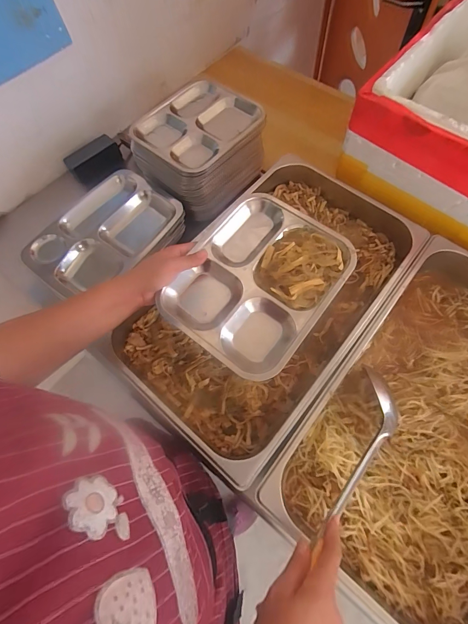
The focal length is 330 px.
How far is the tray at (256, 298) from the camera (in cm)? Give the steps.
Edge pixels: (310, 217), (208, 352)
Physical size ≈ 24.1 cm
Size in pixels = sqrt((310 - 208)^2 + (352 - 217)^2) = 169 px
Depth = focal length * physical size / size in pixels = 330 * 24.1 / 169 = 47.1 cm
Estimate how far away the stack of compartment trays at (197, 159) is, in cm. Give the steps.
Edge pixels: (159, 187), (251, 100)
Physical size ≈ 29.3 cm
Size in pixels = sqrt((251 - 159)^2 + (187 - 100)^2) = 127 px
Depth = focal length * physical size / size in pixels = 330 * 29.3 / 127 = 76.1 cm
